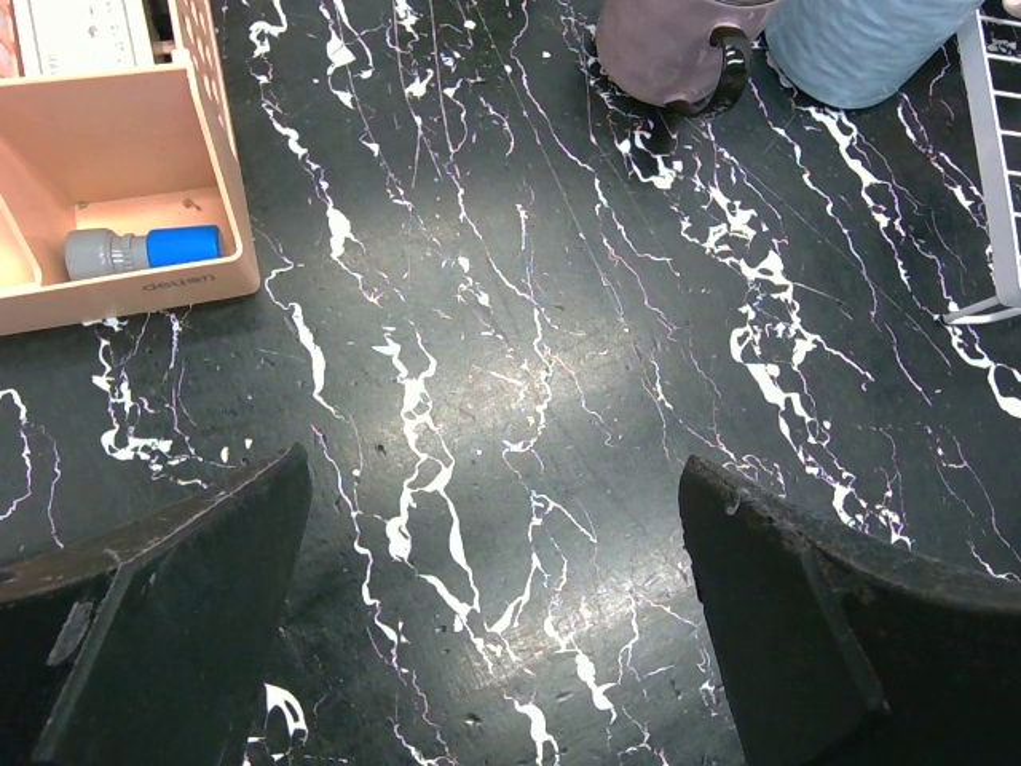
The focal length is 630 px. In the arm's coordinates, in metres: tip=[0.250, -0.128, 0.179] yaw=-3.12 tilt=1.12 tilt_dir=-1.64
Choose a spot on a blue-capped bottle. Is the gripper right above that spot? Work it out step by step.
Blue-capped bottle: at (144, 246)
Spot straight below the gripper: (434, 503)
Offset right in the picture ≈ -0.138 m
Offset up in the picture ≈ 0.111 m
Picture right, in the arm's axes = (cos(yaw), sin(yaw)) = (cos(-3.12), sin(-3.12)) = (-1.000, -0.022)
Picture up, in the arm's axes = (-sin(yaw), cos(yaw)) = (0.022, -1.000)
Move = offset right × picture right + offset up × picture up = -0.138 × (-1.000, -0.022) + 0.111 × (0.022, -1.000) = (0.140, -0.108) m
New position = tip + move = (0.250, -0.128) + (0.140, -0.108) = (0.390, -0.236) m
Length of the move = √(0.140² + (-0.108)²) = 0.177 m
Lined up (within 0.02 m)? 0.177 ≥ 0.02, so no
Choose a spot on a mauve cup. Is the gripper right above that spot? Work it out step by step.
Mauve cup: at (678, 40)
Spot straight below the gripper: (434, 503)
Offset right in the picture ≈ 0.113 m
Offset up in the picture ≈ 0.234 m
Picture right, in the arm's axes = (cos(yaw), sin(yaw)) = (cos(-3.12), sin(-3.12)) = (-1.000, -0.022)
Picture up, in the arm's axes = (-sin(yaw), cos(yaw)) = (0.022, -1.000)
Move = offset right × picture right + offset up × picture up = 0.113 × (-1.000, -0.022) + 0.234 × (0.022, -1.000) = (-0.108, -0.236) m
New position = tip + move = (0.250, -0.128) + (-0.108, -0.236) = (0.142, -0.364) m
Length of the move = √((-0.108)² + (-0.236)²) = 0.260 m
Lined up (within 0.02 m)? 0.260 ≥ 0.02, so no
